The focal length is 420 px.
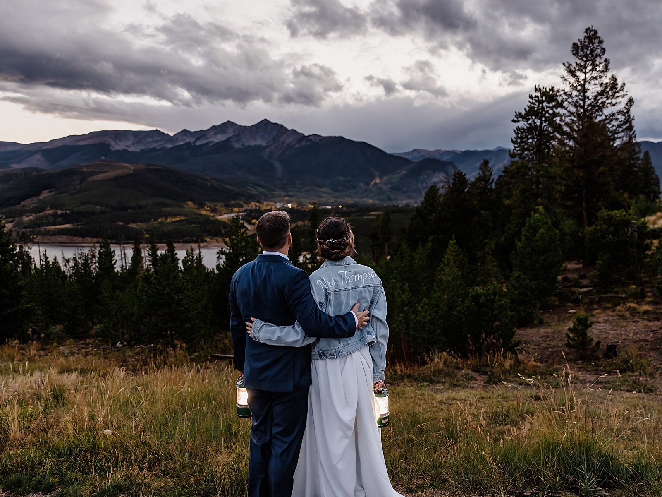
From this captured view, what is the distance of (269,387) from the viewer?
9.99 ft

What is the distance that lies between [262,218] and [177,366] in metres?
9.63

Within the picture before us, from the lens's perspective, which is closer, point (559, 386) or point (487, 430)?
point (487, 430)

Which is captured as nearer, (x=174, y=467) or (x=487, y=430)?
(x=174, y=467)

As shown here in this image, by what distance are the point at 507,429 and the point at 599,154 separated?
1034 inches

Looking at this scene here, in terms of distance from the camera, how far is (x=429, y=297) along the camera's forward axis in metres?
19.7

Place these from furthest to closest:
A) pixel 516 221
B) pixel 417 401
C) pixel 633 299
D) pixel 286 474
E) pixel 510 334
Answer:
pixel 516 221, pixel 633 299, pixel 510 334, pixel 417 401, pixel 286 474

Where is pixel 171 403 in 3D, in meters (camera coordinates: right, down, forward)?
(-2.09, 2.03, 5.49)

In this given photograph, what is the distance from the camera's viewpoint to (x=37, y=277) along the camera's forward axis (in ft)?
112

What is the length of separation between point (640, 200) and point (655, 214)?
3662 mm

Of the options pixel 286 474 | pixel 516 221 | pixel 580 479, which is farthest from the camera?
pixel 516 221

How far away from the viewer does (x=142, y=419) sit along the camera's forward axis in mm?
4834

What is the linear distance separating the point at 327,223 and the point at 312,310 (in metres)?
0.74

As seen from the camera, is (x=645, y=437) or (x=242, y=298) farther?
(x=645, y=437)

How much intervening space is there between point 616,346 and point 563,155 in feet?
60.5

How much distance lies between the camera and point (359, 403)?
10.7 ft

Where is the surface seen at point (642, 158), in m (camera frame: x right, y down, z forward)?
(42.71, -12.32, 58.08)

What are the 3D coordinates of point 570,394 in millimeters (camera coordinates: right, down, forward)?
(3726, 2279, 6574)

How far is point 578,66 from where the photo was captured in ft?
101

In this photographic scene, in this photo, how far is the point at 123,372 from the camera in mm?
7323

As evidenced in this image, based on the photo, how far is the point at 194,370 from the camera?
860cm

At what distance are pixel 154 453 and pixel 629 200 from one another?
34.5m

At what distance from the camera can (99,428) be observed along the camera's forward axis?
14.9 feet
